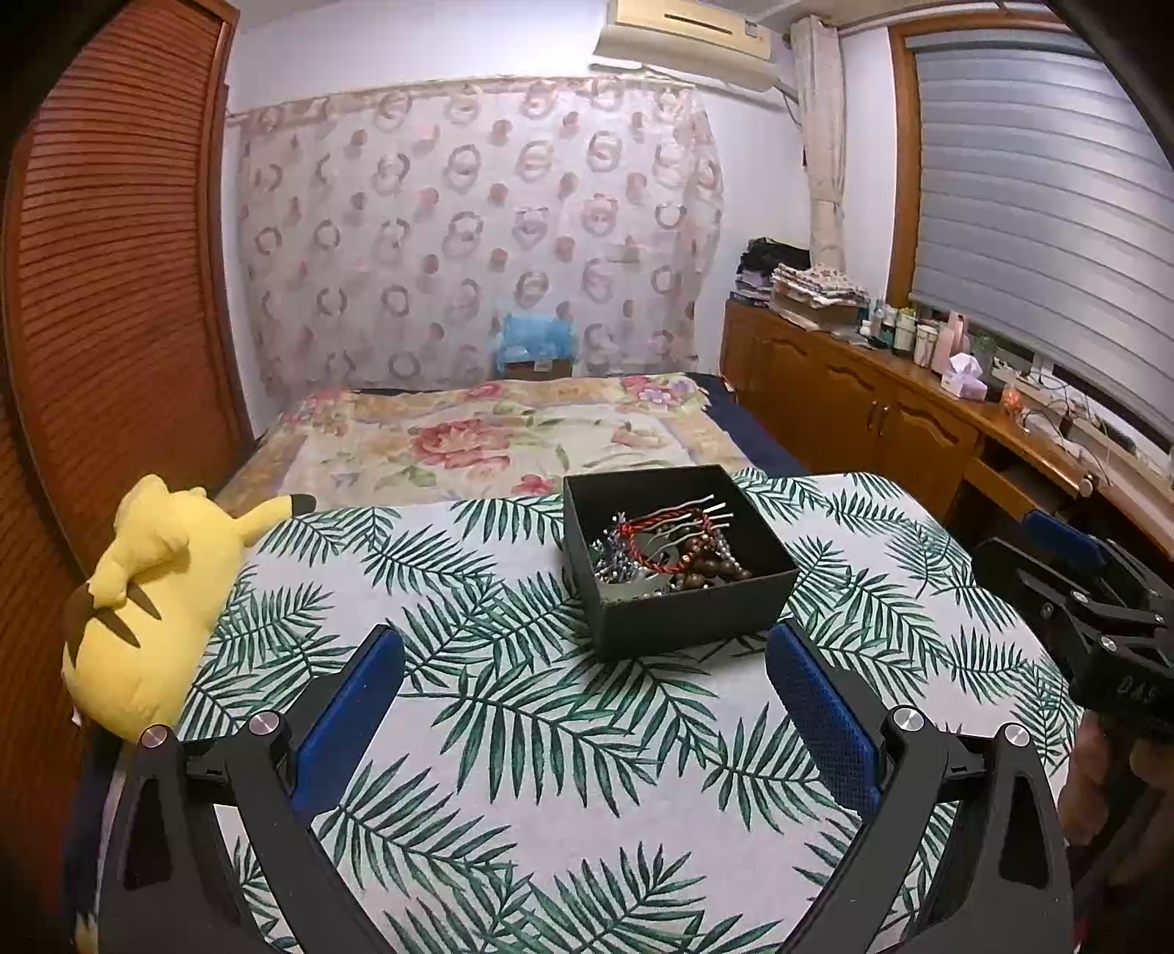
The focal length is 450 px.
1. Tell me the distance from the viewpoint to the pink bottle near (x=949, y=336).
about 108.8 cm
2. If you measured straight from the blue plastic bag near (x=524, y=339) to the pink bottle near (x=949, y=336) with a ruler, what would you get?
about 177.4 cm
